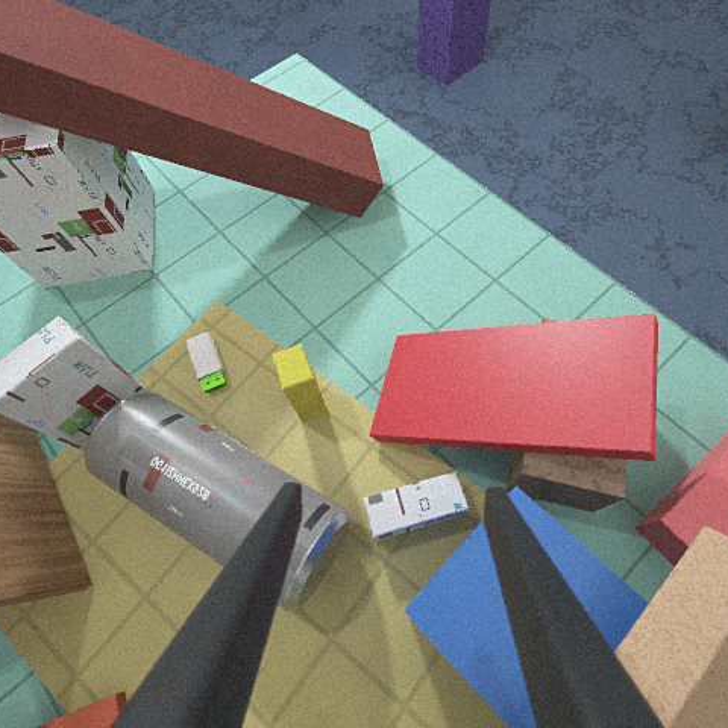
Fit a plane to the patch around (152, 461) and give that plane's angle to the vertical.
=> ~82°
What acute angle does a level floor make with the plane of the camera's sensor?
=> ~26°
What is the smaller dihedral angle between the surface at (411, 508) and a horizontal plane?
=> ~0°
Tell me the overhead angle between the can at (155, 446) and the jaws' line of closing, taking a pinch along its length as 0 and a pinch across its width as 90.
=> ~29°
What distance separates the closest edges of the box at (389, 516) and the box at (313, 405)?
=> ~2.3 inches
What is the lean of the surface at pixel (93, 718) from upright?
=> ~90°
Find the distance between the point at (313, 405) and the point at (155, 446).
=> ~3.3 inches
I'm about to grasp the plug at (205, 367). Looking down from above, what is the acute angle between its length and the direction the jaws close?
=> ~64°
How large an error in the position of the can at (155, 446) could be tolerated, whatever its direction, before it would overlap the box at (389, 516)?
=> ~0.4 inches
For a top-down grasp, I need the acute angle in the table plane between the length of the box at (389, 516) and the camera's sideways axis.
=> ~14°
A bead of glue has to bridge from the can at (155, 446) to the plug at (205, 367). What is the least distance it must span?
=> ~0.8 inches
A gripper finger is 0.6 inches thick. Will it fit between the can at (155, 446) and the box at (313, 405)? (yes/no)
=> yes
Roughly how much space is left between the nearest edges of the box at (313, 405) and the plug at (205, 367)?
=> ~1.6 inches
